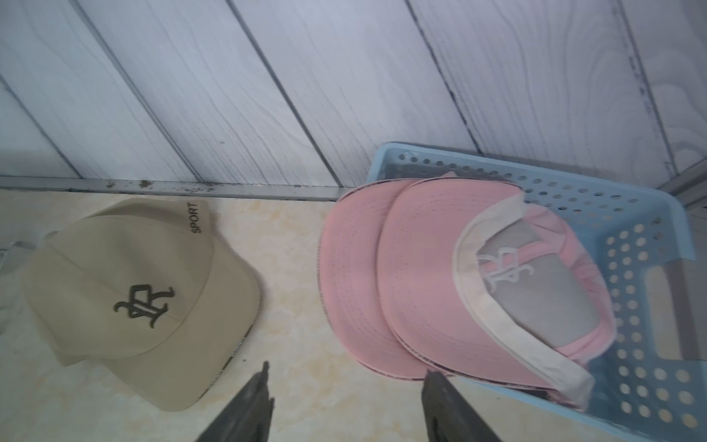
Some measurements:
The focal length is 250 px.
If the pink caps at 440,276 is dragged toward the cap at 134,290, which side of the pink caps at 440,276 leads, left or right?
left

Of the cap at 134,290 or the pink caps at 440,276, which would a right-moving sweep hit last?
the pink caps

